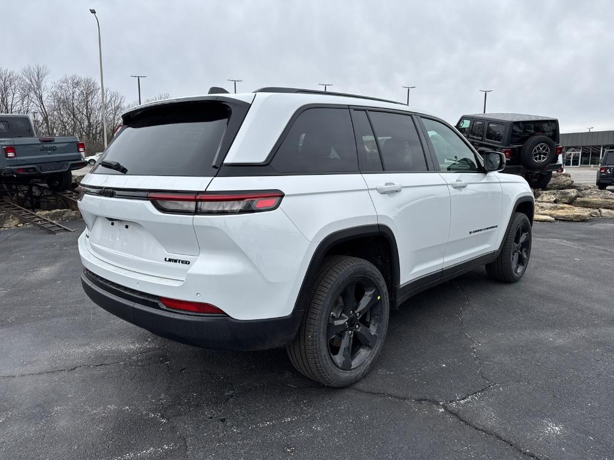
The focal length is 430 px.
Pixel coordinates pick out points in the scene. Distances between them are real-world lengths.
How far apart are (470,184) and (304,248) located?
2.16 m

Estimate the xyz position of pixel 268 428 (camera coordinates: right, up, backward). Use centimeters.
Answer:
(-21, -109, -239)

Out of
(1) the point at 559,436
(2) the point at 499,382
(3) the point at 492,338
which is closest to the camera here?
(1) the point at 559,436

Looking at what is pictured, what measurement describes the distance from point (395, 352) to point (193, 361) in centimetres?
150

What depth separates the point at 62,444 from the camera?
2256 millimetres

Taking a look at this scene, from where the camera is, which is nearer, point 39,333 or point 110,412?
point 110,412

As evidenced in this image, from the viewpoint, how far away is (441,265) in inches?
140

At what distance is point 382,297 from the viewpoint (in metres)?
2.94

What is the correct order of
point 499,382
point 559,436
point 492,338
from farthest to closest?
point 492,338, point 499,382, point 559,436

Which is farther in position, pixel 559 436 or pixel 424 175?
pixel 424 175

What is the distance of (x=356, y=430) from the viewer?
93.0 inches

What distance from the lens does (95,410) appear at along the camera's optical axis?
256 cm

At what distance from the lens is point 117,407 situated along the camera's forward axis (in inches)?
102

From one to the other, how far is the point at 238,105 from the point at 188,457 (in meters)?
1.84

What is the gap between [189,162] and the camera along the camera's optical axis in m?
2.29

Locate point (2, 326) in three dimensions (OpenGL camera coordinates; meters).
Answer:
(-2.69, -0.85, -3.83)

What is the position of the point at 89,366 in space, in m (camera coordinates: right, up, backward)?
(-1.55, -0.97, -3.09)

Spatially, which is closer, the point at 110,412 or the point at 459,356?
the point at 110,412

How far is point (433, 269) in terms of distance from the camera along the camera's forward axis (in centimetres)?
348

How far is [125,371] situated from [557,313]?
3.77 meters

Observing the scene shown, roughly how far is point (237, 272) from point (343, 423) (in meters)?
1.07

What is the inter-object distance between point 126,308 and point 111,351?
1096 millimetres

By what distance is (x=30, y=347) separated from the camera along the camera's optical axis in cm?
340
